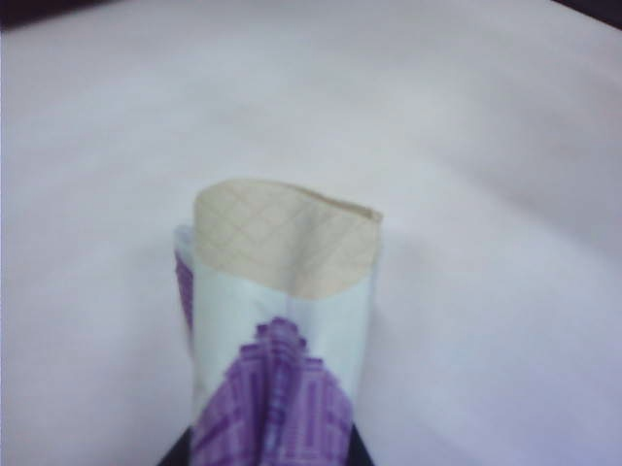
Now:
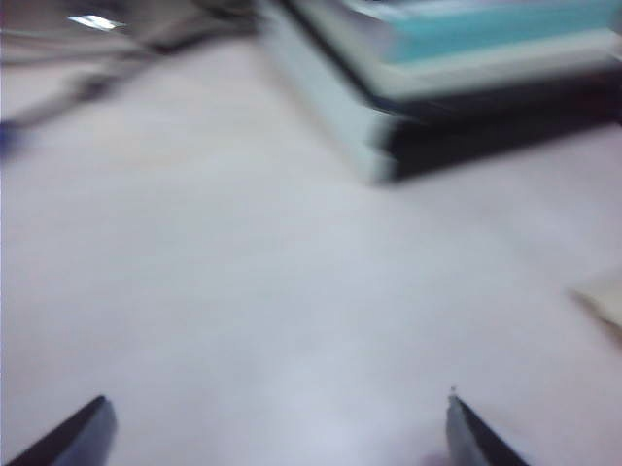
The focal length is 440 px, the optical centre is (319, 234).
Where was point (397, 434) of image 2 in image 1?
out of view
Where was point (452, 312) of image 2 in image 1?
[63, 184]
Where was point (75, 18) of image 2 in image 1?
out of view
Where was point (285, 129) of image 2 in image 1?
out of view
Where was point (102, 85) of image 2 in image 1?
out of view
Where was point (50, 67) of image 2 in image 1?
out of view
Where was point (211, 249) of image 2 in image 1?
out of view
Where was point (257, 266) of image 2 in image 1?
out of view
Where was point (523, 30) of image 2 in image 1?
out of view
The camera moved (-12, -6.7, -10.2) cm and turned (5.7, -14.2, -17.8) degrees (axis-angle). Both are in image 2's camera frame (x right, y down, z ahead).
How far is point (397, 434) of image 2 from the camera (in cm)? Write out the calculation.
In image 1: out of view, so can't triangulate
Depth by eye: about 21.7 cm
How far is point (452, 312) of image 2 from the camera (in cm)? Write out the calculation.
In image 1: (63, 184)
Lens distortion: small
With the camera's turn undone = (63, 184) rotated by (-5.7, 14.2, 17.8) degrees = (211, 178)
Parallax in x = 211 - 452 = -241 px
Pixels from centre = 211 - 319 = -108 px
Depth = (focal length * move right - pixels from centre * move ahead) / parallax = (440 * (-12) - (-108) * (-10.2)) / (-241) = (-5280 - 1101.6) / (-241) = -6381.6 / (-241) = 26.5 cm
